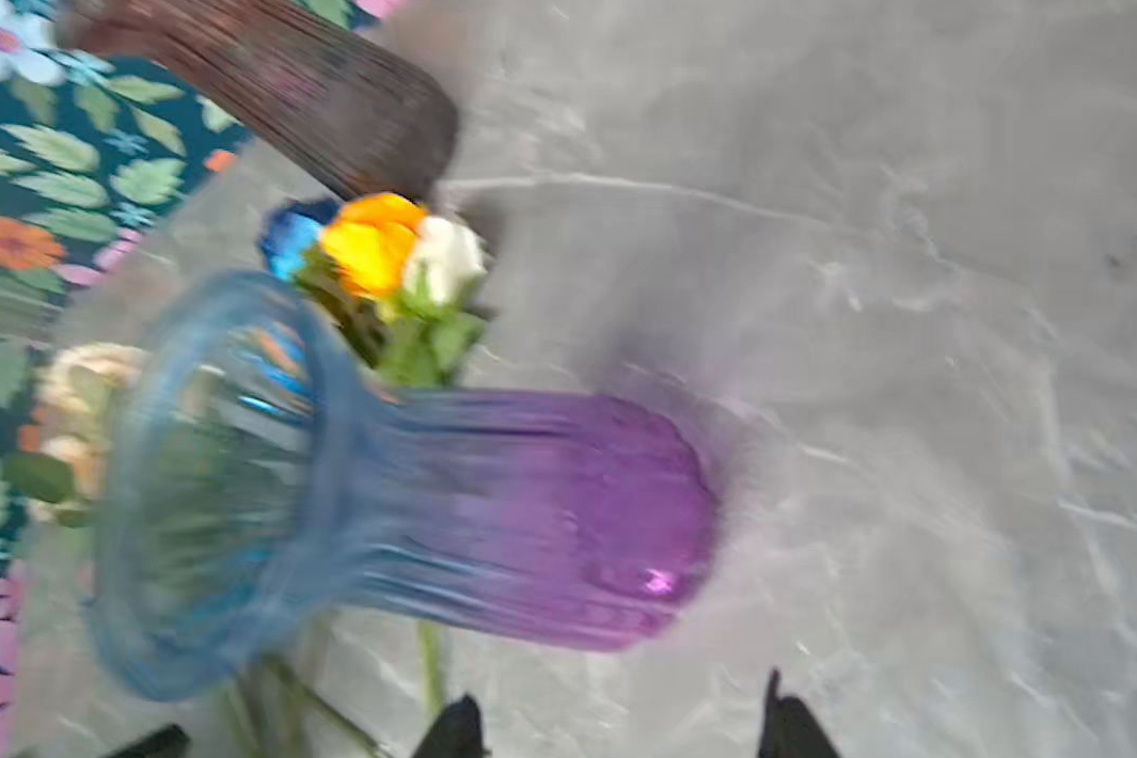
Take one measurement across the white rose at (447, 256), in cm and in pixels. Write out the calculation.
Physical size ≈ 4.6 cm
Opposite edges: (426, 295), (464, 225)
Size in pixels = √((464 - 426)² + (295 - 225)²) = 80 px
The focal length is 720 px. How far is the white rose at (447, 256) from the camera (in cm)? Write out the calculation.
Depth = focal length × physical size / size in pixels = 720 × 4.6 / 80 = 41.4 cm
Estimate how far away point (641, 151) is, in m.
0.417
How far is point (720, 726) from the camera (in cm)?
31.0
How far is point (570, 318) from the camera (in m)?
0.414
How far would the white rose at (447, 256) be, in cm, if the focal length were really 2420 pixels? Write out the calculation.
Depth = focal length × physical size / size in pixels = 2420 × 4.6 / 80 = 139.2 cm
